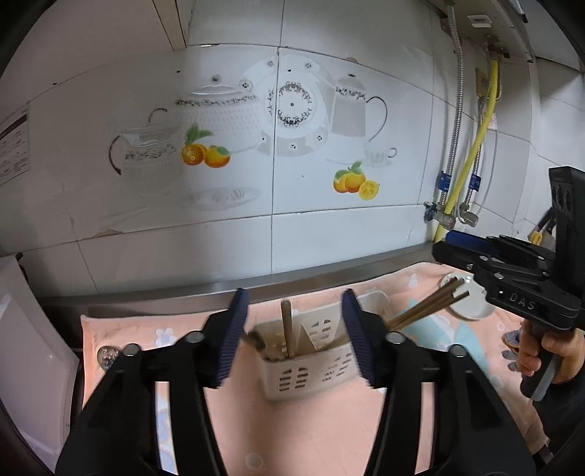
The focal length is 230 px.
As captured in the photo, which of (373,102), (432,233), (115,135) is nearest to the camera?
(115,135)

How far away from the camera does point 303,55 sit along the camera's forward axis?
238 millimetres

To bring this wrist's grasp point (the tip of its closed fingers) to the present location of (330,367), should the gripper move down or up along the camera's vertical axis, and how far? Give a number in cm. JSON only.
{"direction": "down", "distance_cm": 12.8}

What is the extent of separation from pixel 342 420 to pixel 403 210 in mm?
411

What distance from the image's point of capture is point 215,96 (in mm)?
229

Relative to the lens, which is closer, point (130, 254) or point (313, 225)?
point (130, 254)

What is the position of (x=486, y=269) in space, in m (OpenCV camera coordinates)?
(0.141, 0.024, 0.120)

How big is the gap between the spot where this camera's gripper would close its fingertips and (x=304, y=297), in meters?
0.274

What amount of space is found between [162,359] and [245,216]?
268mm

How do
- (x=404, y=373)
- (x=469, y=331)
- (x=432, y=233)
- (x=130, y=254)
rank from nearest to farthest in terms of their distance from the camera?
(x=404, y=373) < (x=130, y=254) < (x=469, y=331) < (x=432, y=233)

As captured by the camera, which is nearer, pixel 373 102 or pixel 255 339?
pixel 255 339

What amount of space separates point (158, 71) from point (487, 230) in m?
0.864

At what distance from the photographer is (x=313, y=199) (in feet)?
1.144

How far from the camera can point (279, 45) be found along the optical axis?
0.723ft

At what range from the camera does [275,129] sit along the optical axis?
0.278 metres

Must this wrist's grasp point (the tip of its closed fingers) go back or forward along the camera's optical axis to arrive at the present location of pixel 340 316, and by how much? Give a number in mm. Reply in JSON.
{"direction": "forward", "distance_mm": 171}

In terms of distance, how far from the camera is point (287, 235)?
1.187ft

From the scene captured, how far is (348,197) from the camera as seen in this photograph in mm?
371

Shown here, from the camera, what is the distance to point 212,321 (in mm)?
94

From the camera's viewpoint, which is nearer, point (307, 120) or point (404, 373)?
point (404, 373)

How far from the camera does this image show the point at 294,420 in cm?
24.7

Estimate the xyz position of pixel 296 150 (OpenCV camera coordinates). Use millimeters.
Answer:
(3, -122, 303)

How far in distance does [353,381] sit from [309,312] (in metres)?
0.166

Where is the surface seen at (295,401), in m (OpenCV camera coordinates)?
(0.002, 0.250, 0.276)

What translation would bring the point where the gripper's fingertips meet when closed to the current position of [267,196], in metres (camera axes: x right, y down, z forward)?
(-0.039, -0.093, 0.189)

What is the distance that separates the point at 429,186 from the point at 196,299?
1.698ft

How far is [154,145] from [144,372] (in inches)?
10.48
